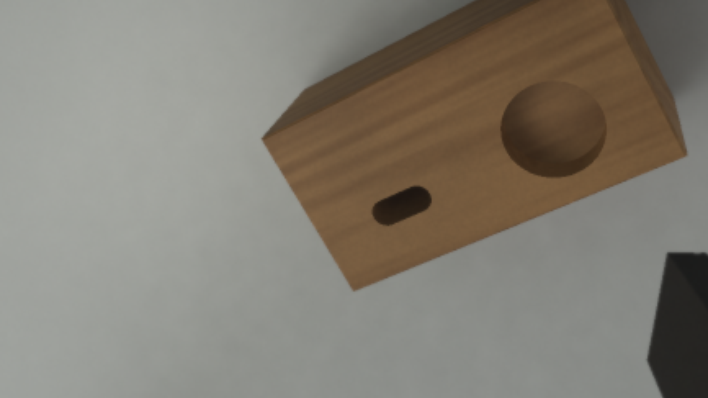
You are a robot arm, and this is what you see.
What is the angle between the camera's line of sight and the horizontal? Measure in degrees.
63°

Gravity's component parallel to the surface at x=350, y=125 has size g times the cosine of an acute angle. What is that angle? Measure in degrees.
90°

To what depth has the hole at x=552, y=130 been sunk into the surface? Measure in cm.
0.7 centimetres

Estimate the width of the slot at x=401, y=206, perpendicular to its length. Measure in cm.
0.6 centimetres

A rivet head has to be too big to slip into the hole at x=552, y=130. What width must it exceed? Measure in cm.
1.9 centimetres

